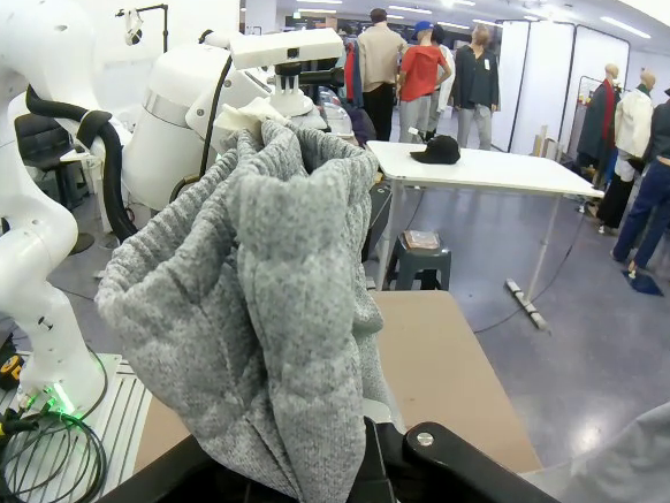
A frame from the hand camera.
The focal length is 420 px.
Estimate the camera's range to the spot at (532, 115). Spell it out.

seventeen feet

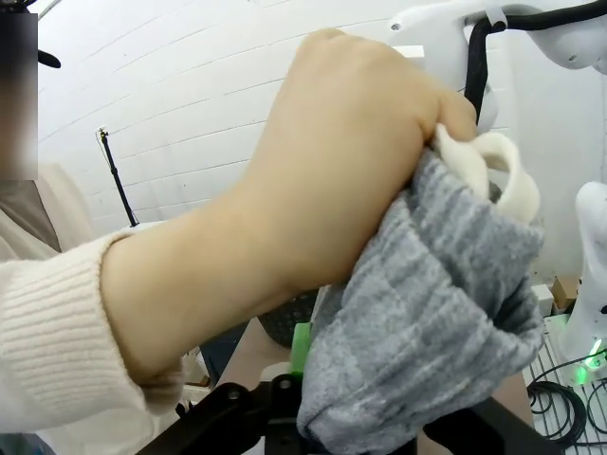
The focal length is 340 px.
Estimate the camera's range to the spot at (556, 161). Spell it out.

five feet

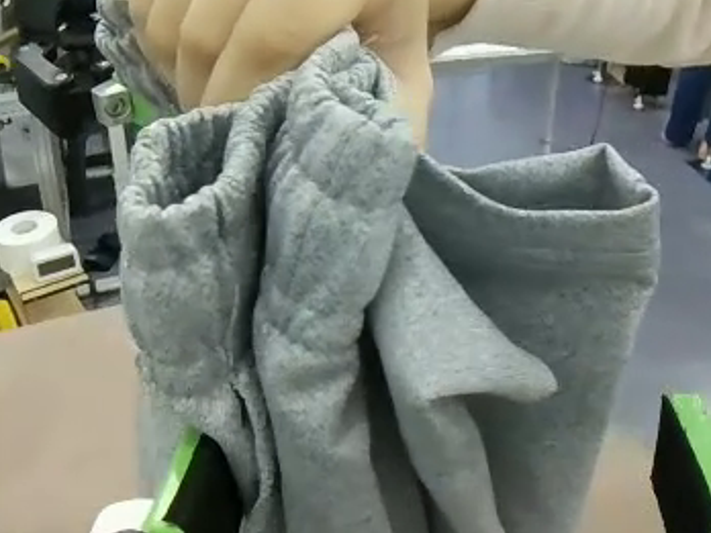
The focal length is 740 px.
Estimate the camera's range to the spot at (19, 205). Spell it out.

eight feet

